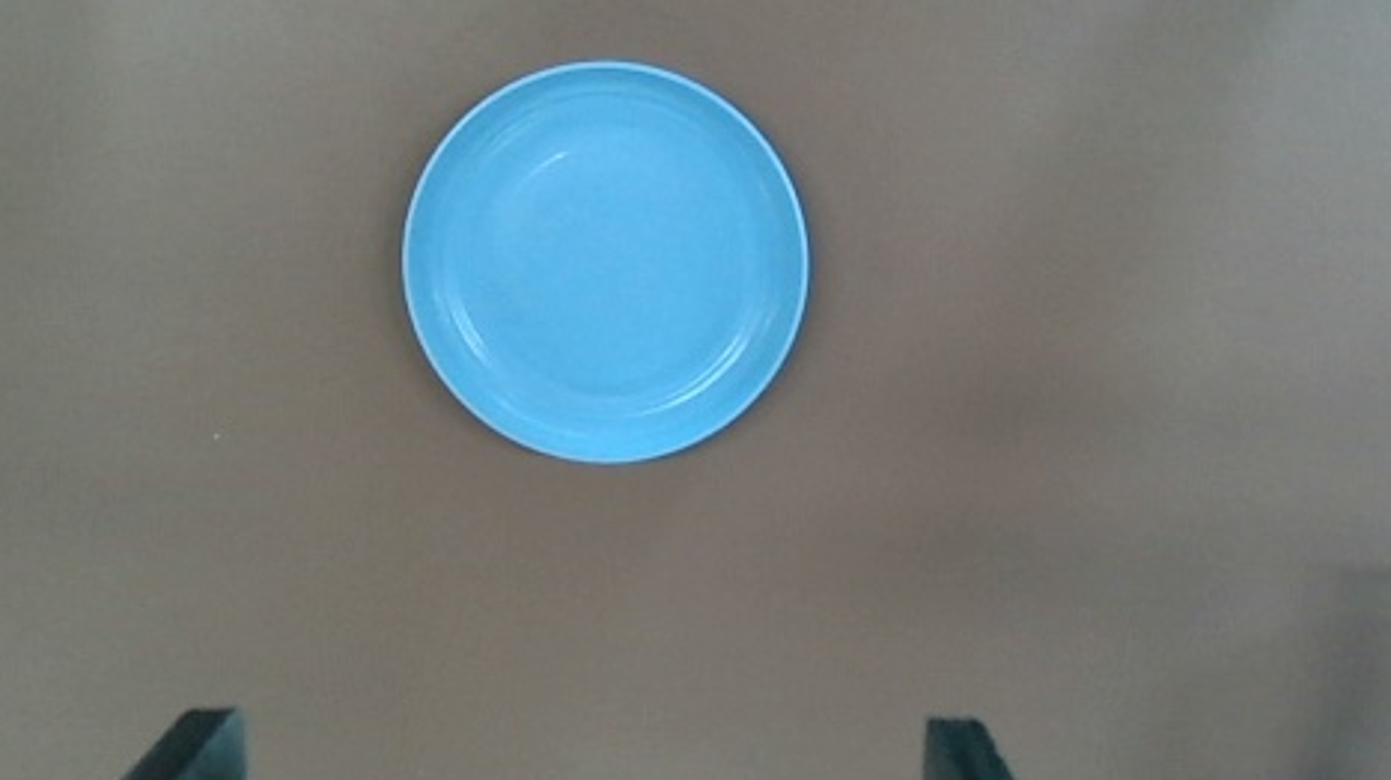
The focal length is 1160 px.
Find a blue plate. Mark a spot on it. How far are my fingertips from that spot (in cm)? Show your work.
Where the fingertips would meet: at (595, 745), depth ≈ 16.4 cm
Blue plate: at (609, 248), depth ≈ 58.5 cm
Forward = object depth − fingertip depth = 58.5 − 16.4 = 42.1 cm
Right of the fingertips ≈ -2.1 cm
Down from the fingertips ≈ -9.9 cm
Straight-line distance = √(forward² + right² + down²) = √(42.1² + (-2.1)² + (-9.9)²) = 43.3 cm
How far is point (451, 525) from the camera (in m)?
0.616
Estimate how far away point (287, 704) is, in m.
0.635
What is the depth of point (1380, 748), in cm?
64.4
